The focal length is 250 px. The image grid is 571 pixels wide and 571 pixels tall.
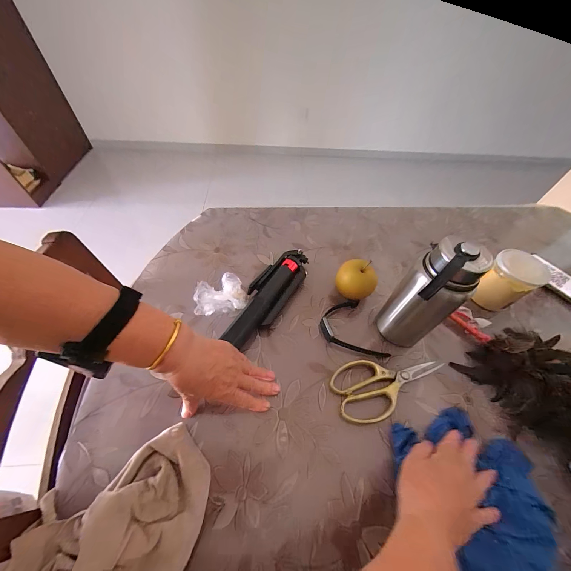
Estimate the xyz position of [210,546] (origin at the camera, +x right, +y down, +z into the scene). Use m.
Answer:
(-0.091, 0.317, 0.299)

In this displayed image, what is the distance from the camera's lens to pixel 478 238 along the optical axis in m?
0.658

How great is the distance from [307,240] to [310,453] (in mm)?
439

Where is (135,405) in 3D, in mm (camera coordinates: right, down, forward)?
(-235, 187, 385)

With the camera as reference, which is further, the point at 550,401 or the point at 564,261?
the point at 564,261

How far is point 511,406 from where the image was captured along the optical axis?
40.6cm

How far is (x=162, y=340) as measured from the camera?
279 millimetres

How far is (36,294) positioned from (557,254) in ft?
3.397

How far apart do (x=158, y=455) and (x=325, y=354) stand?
0.938 ft

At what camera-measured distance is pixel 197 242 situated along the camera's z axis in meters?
0.589

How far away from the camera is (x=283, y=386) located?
1.353ft

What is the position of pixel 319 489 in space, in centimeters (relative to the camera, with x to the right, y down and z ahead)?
(4.7, 28.0, 33.8)

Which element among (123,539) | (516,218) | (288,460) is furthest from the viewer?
(516,218)

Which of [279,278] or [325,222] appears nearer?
[279,278]

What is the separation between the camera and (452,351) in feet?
1.557

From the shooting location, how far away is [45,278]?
223 mm

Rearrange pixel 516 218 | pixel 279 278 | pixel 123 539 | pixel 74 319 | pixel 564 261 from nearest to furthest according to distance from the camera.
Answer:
pixel 74 319, pixel 123 539, pixel 279 278, pixel 564 261, pixel 516 218

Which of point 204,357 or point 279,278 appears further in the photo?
point 279,278

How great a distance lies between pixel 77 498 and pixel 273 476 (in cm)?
25.0

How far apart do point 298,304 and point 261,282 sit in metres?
0.089

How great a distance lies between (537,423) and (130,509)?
587mm

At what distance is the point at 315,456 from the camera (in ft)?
1.184

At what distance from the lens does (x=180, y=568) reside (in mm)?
269
